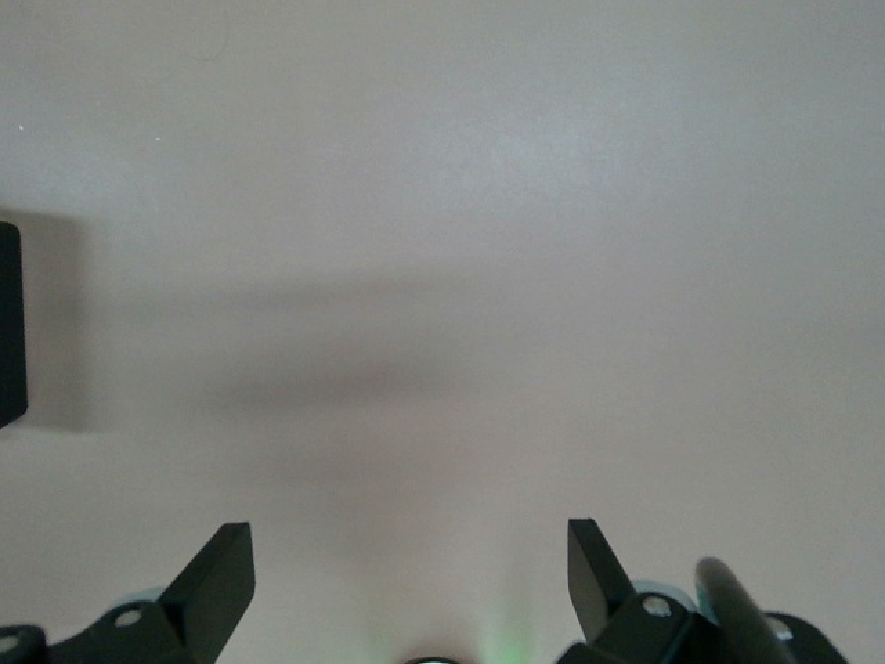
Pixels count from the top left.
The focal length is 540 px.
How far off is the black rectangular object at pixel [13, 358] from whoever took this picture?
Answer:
23.1 inches
